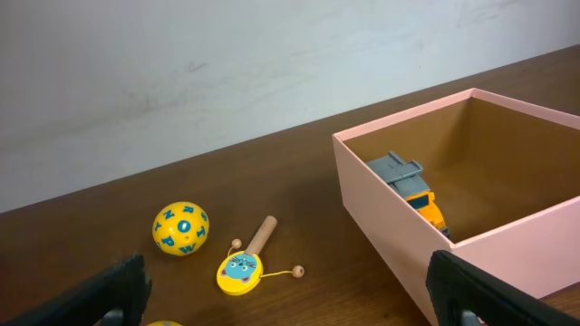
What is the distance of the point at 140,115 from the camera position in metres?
0.559

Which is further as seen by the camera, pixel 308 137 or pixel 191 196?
pixel 308 137

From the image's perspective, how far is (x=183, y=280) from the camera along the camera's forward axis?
33.0cm

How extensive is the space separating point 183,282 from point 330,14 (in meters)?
0.508

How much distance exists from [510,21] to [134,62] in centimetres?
76.9

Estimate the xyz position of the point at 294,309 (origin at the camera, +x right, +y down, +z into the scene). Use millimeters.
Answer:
(4, 134, 269)

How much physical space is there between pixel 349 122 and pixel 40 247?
0.566 meters

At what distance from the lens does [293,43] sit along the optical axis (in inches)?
21.96

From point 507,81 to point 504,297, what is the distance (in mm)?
692

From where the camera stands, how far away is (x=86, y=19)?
477mm

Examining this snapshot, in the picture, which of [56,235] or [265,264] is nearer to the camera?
[265,264]

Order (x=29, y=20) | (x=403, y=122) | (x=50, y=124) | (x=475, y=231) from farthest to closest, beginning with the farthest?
(x=50, y=124), (x=29, y=20), (x=403, y=122), (x=475, y=231)

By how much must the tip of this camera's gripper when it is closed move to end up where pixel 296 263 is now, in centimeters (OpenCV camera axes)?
(0.7, 7.3, 22.1)

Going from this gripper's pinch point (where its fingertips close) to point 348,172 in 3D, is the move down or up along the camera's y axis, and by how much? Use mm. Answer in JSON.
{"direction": "up", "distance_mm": 24}

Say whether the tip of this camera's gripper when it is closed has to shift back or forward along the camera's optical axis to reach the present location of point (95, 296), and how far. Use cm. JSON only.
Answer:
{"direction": "back", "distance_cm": 2.5}

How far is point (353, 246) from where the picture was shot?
319 millimetres

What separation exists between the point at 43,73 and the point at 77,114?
8.0cm

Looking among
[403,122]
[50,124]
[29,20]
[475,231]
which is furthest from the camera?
[50,124]

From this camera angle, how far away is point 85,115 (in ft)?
1.770

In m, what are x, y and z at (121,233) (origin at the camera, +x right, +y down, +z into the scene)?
(-0.252, 0.103, 0.436)

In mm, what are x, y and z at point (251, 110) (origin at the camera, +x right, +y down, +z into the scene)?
(-80, -109, 598)

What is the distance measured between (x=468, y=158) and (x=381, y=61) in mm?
309

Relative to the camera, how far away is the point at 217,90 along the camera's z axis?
0.568 m

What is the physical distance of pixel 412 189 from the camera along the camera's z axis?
0.284 meters

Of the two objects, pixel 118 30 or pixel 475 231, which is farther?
pixel 118 30

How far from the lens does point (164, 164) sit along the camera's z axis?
612 millimetres

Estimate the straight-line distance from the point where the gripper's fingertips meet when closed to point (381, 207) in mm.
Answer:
182
